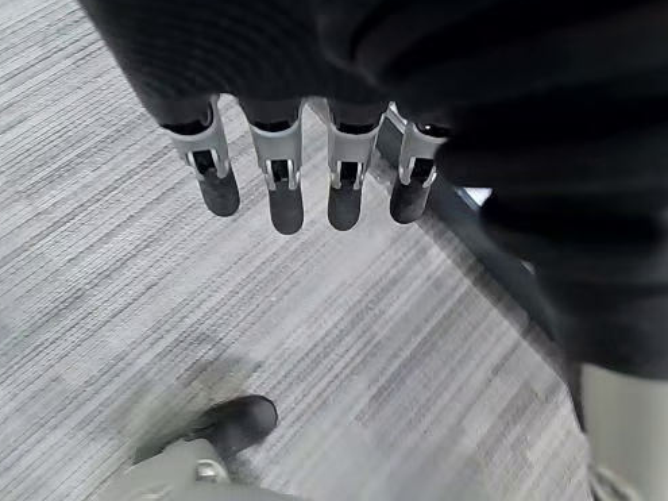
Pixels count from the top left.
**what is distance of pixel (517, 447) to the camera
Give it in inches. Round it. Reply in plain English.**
The z-distance from the camera to pixel (517, 447) is 23 in.

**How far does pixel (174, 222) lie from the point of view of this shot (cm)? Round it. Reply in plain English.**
Relative to the camera, pixel (174, 222) sits at a depth of 55 cm.

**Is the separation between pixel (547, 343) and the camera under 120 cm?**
Yes.

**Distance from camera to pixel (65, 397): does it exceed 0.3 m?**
Yes.

